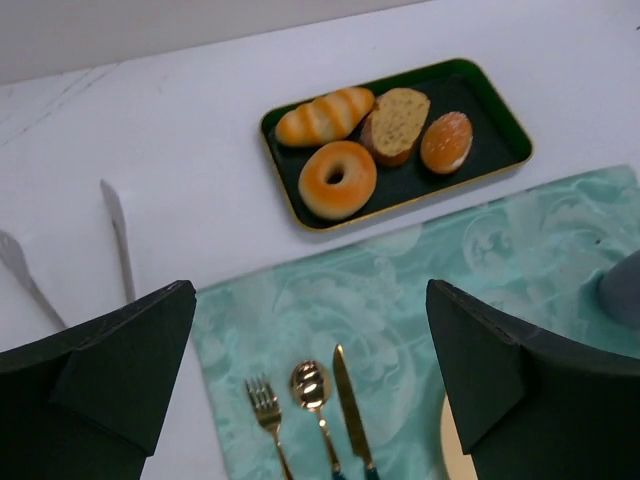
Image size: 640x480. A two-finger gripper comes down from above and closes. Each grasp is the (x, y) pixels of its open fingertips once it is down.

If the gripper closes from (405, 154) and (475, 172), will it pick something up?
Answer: No

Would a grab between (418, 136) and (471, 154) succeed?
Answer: Yes

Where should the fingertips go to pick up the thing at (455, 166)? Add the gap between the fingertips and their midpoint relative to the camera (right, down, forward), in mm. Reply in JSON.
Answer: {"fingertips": [[411, 147], [475, 144]], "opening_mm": 80, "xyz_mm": [149, -123, 481]}

